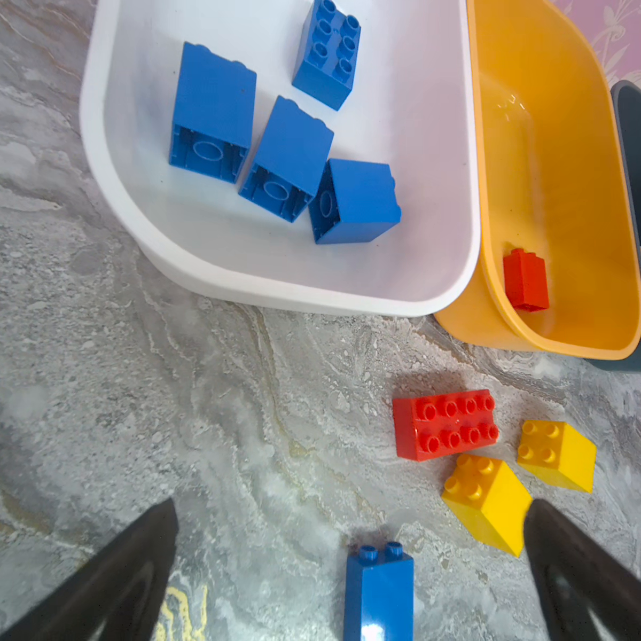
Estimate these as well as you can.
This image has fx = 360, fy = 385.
> If a caption for this image read 'the yellow brick at (488, 499) is on the left, the blue lego at (213, 110) is on the right', would the caption contain an error?
yes
> If we keep only the pixel columns to the left of the yellow brick at (488, 499)'s center, is the blue lego at (213, 110)'s center kept?
yes
